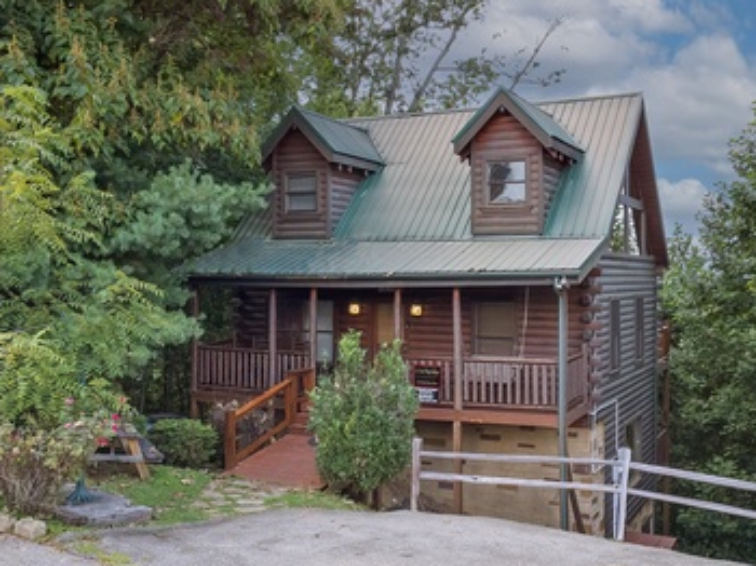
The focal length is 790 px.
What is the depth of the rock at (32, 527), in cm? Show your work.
Endpoints: (13, 525), (47, 533)
Actual size ≈ 34.8 cm
Apparent size = √((47 - 13)² + (533 - 525)²) = 35 px
Depth = focal length · actual size / apparent size = 790 · 34.8 / 35 = 785.5 cm
